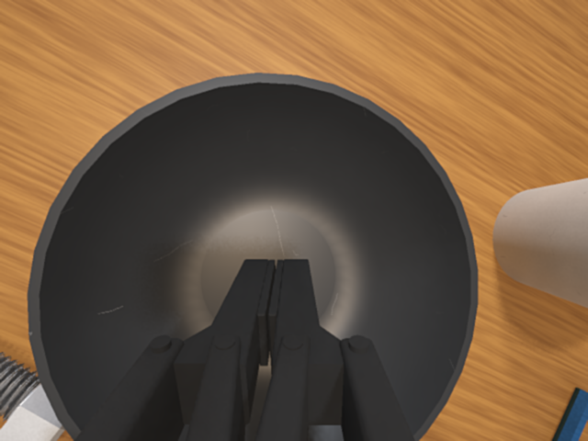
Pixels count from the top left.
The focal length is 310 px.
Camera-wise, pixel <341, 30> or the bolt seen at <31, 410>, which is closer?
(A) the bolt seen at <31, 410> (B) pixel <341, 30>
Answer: A
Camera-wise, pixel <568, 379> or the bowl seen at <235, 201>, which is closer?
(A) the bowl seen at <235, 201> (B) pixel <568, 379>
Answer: A
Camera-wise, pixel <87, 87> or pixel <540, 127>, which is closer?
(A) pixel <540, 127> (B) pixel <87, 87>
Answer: B
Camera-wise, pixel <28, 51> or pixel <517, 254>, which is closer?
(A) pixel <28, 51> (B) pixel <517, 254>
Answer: A
